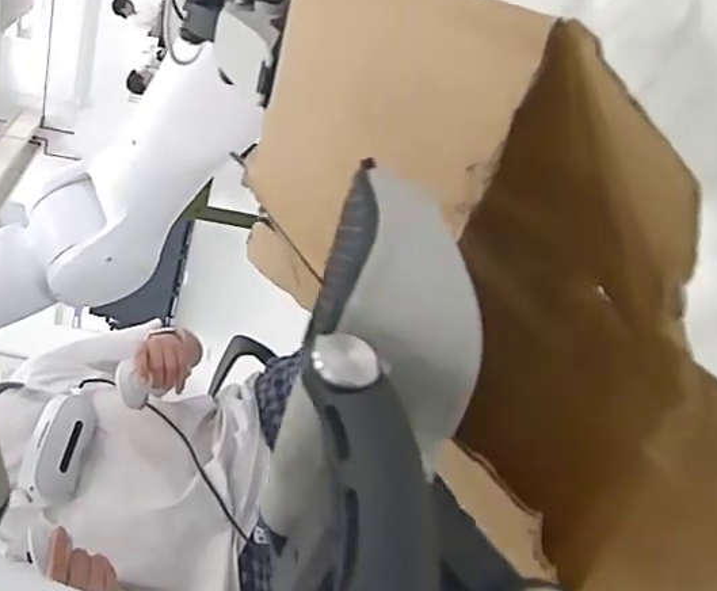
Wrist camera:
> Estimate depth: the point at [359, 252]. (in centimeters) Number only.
9.9
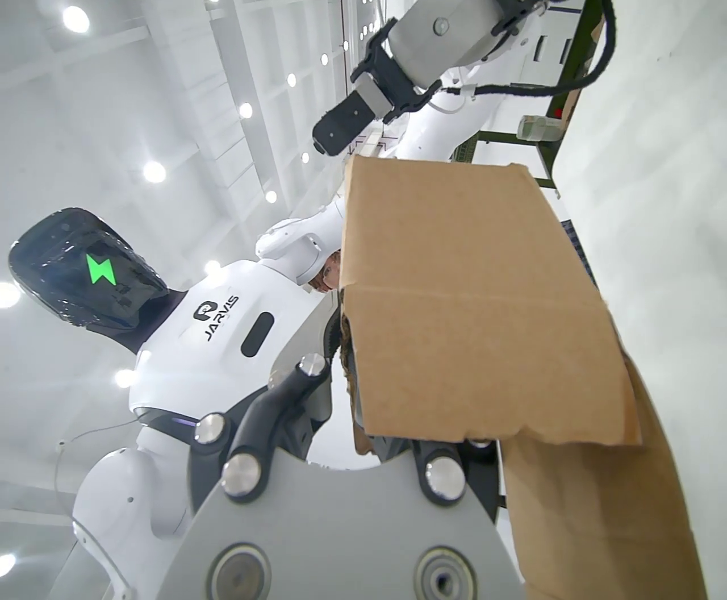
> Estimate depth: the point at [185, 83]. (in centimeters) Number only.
332.7
